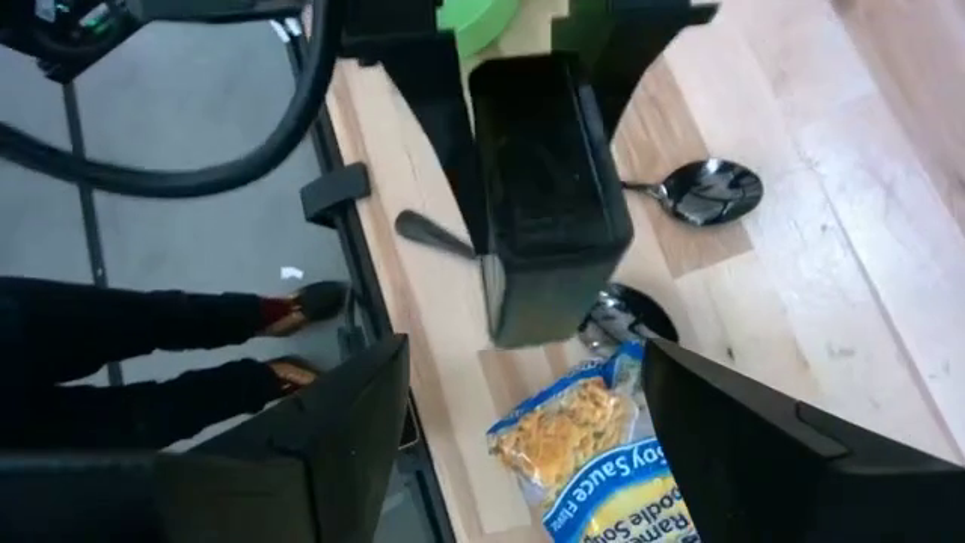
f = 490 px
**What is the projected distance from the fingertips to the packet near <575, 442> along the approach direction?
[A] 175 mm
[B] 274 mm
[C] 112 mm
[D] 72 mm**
[C]

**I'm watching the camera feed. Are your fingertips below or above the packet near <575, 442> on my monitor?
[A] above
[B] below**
[A]

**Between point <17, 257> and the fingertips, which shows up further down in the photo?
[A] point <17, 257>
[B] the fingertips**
[B]

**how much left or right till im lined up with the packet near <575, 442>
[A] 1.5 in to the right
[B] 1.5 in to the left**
[A]

